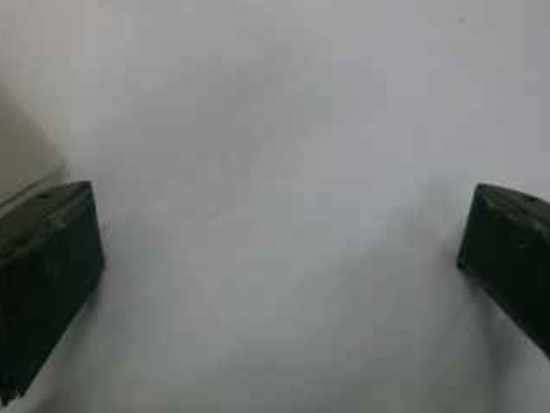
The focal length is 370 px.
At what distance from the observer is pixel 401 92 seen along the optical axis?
4.91 inches

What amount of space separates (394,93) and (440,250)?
0.053 meters

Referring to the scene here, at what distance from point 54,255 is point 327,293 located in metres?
0.063

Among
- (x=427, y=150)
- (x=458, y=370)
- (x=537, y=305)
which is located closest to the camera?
(x=537, y=305)

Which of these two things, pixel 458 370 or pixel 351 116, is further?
pixel 351 116

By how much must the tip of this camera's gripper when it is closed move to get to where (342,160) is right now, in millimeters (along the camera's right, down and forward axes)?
(16, -16, 1)

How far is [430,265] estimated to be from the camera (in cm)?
10.2

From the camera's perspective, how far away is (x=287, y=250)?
100mm

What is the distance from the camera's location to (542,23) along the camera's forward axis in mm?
143

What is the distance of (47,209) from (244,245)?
4.8 cm

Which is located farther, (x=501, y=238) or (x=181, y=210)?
(x=181, y=210)

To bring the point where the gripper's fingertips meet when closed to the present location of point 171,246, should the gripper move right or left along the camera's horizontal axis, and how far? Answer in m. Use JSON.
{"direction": "left", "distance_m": 0.032}

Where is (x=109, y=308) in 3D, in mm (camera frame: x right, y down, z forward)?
(-41, 25, 91)

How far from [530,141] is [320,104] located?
0.067m

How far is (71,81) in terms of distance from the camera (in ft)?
0.380

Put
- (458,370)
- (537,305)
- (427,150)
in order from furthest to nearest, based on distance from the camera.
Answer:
(427,150) → (458,370) → (537,305)

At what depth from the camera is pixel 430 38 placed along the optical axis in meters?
0.136

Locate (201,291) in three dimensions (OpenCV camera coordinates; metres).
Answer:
(-0.019, 0.022, 0.094)

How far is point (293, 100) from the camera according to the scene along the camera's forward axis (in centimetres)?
12.0

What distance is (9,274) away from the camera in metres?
0.056

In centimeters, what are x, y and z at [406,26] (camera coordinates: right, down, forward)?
(4.7, -6.5, 13.7)

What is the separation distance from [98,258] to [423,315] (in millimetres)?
84

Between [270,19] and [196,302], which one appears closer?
[196,302]

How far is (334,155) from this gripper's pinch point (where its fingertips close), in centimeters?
2.2

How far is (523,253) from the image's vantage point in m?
0.072

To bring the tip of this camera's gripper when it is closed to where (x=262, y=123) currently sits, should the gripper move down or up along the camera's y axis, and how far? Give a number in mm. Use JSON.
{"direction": "up", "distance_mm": 28}

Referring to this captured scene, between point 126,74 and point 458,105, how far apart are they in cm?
10.9
